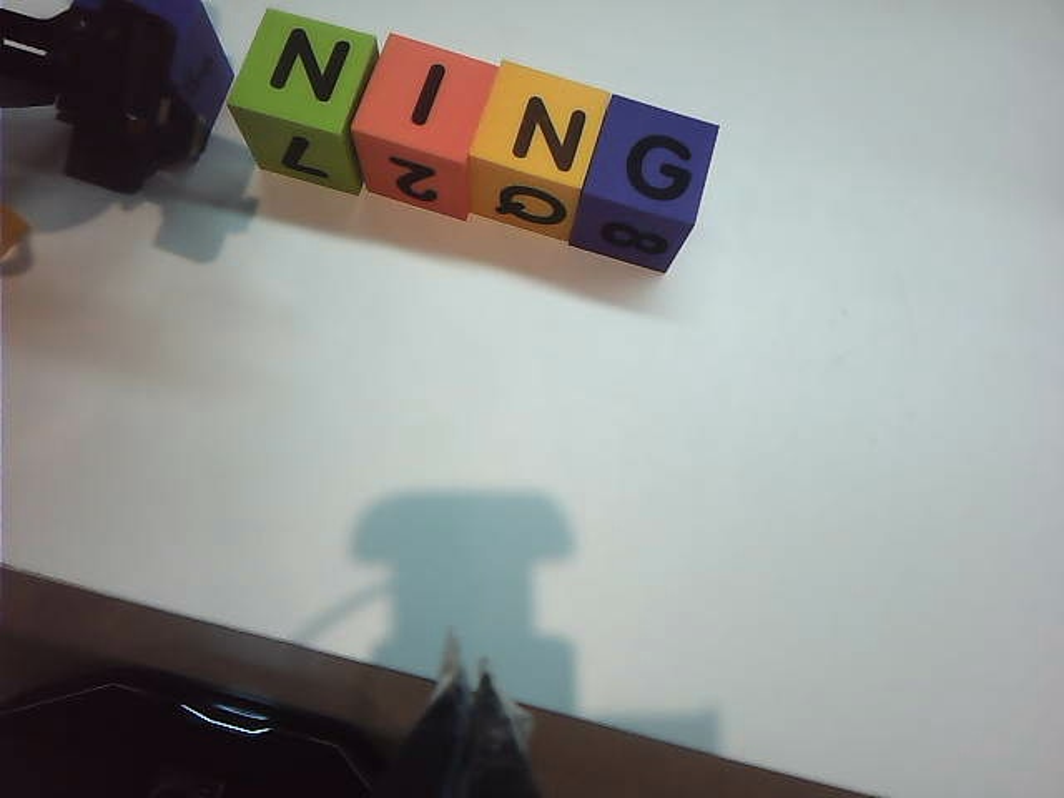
The red-orange cube at pixel 416,123, as compared with the blue block at pixel 644,183, is found further to the left in the image.
In the photo, the blue block at pixel 644,183 appears, relative to the green cube at pixel 305,75, more to the right.
